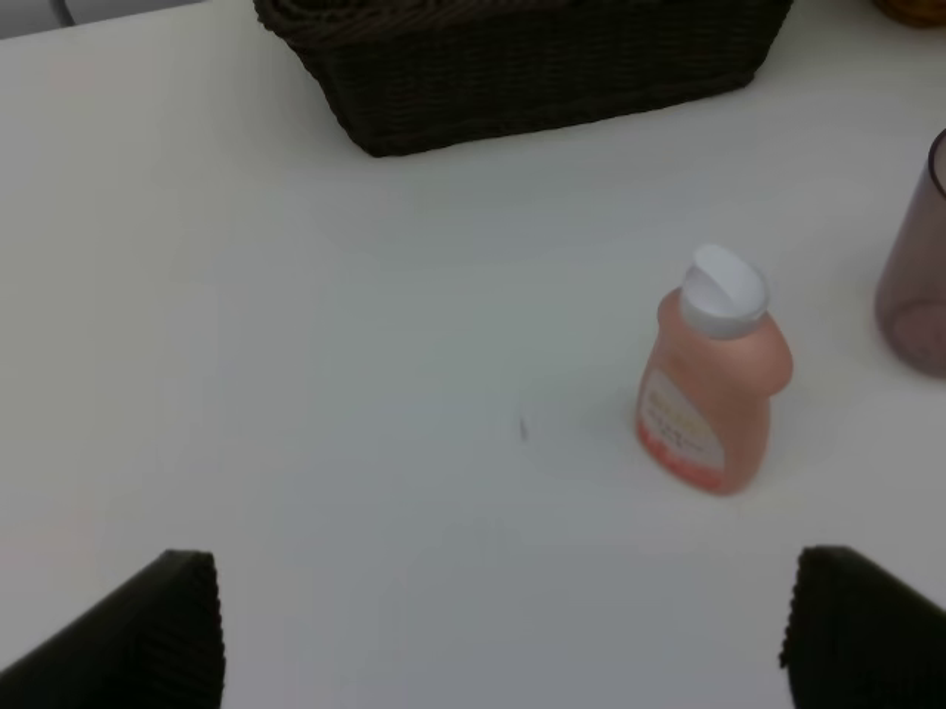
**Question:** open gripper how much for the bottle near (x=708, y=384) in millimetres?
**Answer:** 47 mm

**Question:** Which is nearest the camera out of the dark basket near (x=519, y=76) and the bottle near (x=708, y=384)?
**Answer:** The bottle

